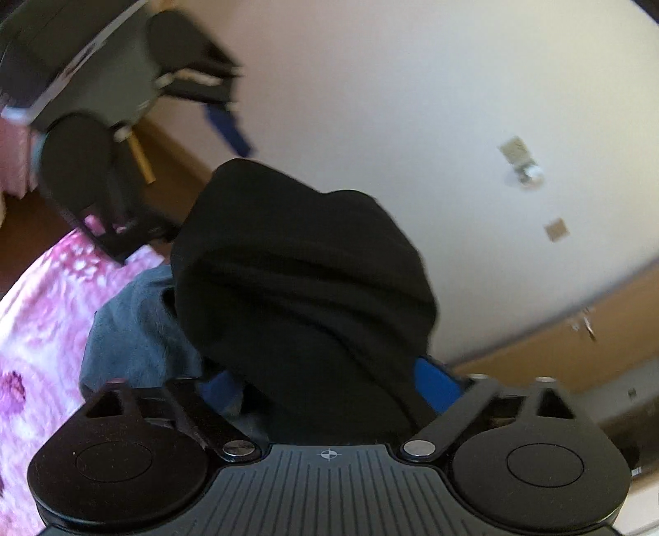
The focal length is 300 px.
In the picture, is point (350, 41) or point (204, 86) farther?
point (350, 41)

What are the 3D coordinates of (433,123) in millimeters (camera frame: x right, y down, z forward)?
(391, -596, 942)

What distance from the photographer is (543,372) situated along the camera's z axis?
1.433 meters

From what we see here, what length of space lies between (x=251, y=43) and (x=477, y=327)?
1719 mm

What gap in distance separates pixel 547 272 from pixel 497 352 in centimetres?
52.7

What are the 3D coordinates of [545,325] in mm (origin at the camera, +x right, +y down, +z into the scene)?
(1213, 194, 1371)

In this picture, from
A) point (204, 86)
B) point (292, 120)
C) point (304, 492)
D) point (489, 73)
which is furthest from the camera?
point (292, 120)

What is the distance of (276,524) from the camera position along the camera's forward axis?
1.56 inches

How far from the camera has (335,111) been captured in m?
1.006

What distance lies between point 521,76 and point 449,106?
31.2 centimetres

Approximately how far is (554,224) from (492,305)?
53.0 cm

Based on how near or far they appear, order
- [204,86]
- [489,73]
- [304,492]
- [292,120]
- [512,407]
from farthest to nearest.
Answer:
[292,120] > [489,73] > [204,86] > [512,407] > [304,492]

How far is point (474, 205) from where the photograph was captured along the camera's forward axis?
1.101 meters

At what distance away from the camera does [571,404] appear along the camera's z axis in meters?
0.063

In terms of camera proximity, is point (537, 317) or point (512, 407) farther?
point (537, 317)

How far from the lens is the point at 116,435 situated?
0.053 m

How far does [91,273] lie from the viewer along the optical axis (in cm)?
32.1

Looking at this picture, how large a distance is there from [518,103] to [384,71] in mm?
494

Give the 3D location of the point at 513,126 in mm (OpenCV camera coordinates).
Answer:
(684, -591, 845)

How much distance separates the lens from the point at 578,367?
4.357 feet

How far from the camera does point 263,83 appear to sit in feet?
3.199

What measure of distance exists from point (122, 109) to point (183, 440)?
0.159m
